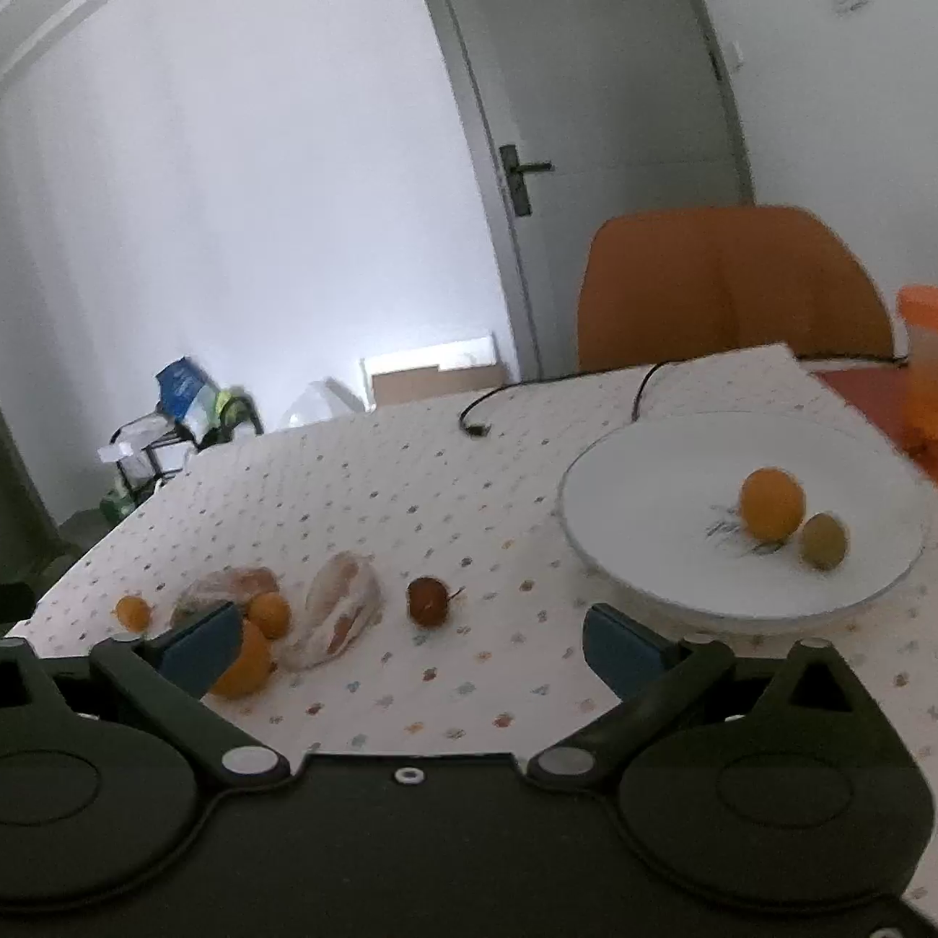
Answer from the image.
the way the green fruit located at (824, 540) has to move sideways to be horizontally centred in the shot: left.
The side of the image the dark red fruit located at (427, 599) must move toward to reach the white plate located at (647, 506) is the right.
